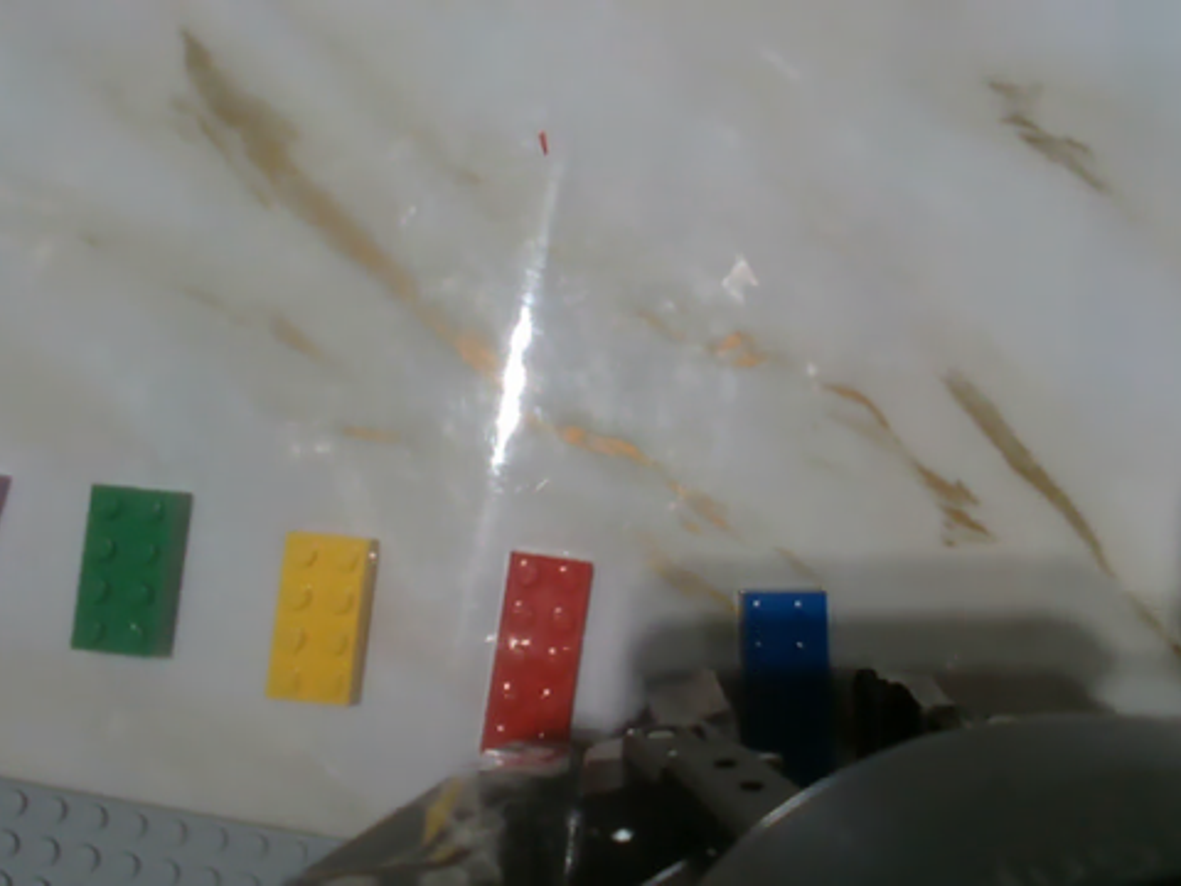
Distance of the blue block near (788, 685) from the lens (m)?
The depth is 0.216 m.
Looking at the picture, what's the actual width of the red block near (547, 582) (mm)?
Somewhere near 16 mm.
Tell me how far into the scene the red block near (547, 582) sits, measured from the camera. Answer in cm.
Estimated at 21.9 cm.
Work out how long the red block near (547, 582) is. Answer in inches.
It's 1.4 in long.
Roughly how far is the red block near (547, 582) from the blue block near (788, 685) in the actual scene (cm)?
I'd say 5.1 cm.
